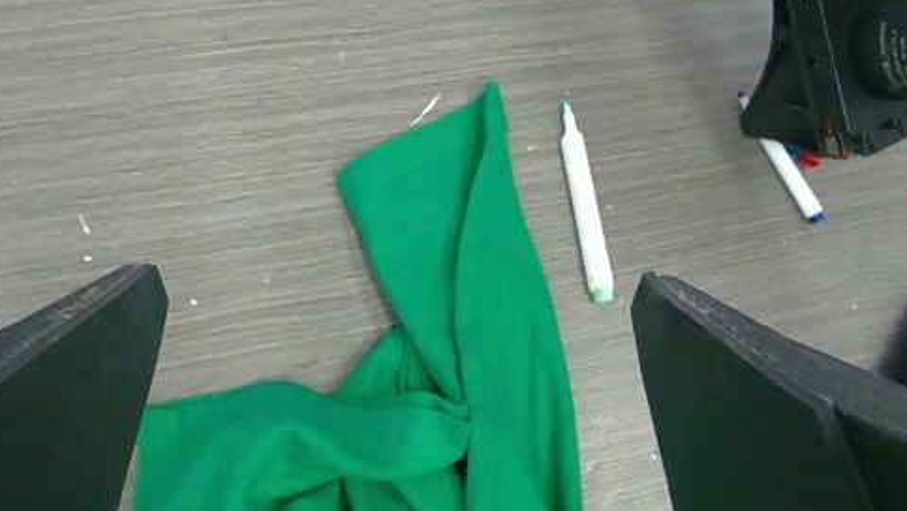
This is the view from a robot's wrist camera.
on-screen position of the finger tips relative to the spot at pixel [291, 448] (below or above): above
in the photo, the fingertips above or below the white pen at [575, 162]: below
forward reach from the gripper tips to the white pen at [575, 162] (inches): 8.4
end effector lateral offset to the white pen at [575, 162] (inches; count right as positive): 3.7
